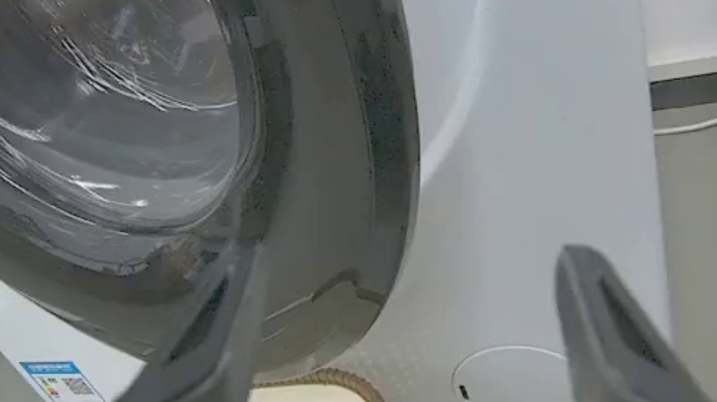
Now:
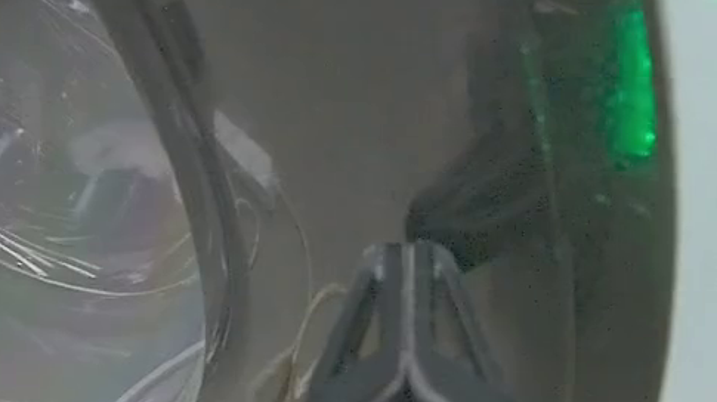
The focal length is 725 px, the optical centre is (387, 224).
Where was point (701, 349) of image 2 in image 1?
out of view
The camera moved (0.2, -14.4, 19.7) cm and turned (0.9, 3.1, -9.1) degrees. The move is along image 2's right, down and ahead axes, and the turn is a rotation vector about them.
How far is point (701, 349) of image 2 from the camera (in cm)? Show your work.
In image 1: out of view, so can't triangulate
Depth ~ 16.2 cm
